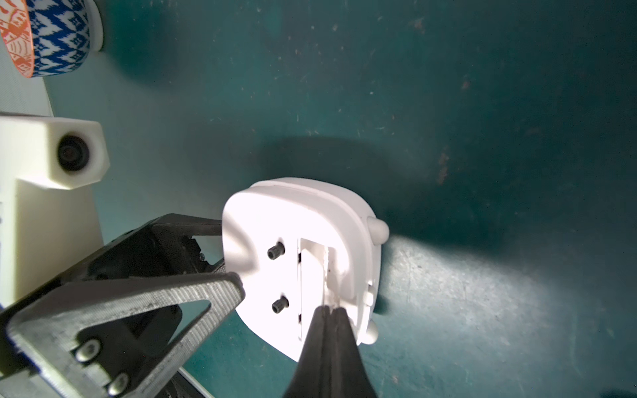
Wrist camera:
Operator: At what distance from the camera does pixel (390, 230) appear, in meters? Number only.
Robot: 0.127
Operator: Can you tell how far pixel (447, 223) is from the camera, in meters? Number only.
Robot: 0.112
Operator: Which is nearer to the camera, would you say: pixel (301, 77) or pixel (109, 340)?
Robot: pixel (109, 340)
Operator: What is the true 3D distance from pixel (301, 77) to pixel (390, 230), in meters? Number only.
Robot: 0.100
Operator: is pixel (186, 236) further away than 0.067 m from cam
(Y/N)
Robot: Y
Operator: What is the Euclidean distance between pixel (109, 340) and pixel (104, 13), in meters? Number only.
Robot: 0.304
